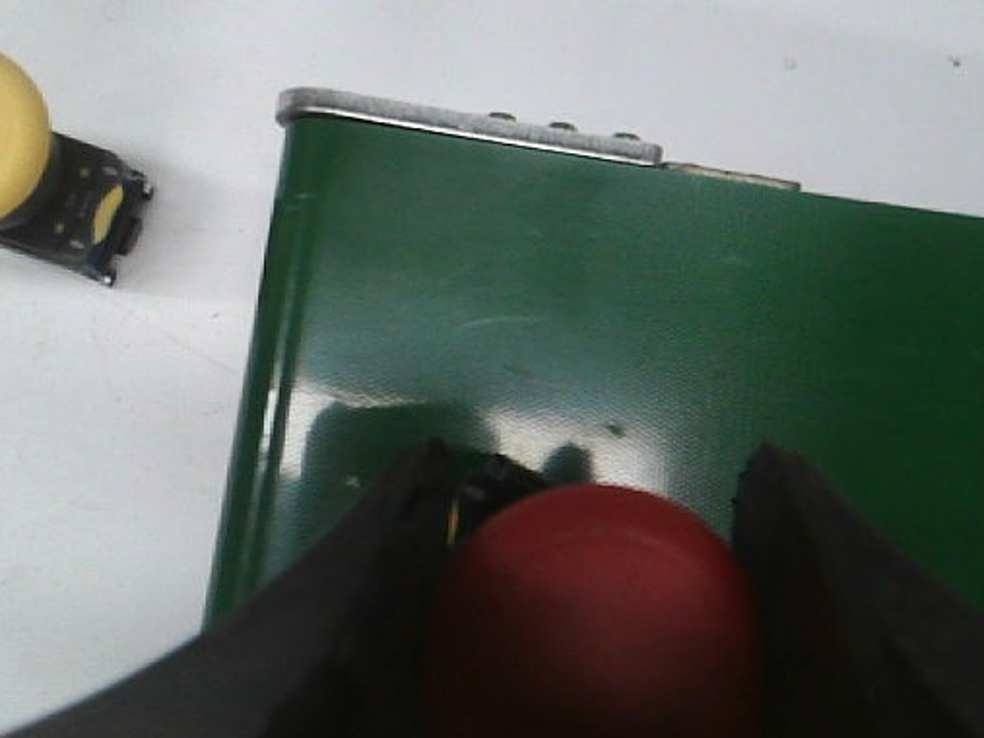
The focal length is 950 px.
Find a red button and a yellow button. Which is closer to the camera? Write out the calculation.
Red button: at (592, 643), depth ≈ 10.4 cm
Yellow button: at (33, 158), depth ≈ 18.0 cm
Comparison: 10.4 < 18.0
Answer: red button
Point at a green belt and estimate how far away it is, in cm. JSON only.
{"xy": [907, 364], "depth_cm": 20.9}
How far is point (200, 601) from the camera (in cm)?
24.1
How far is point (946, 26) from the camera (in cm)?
30.3
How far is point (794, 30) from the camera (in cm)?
29.4
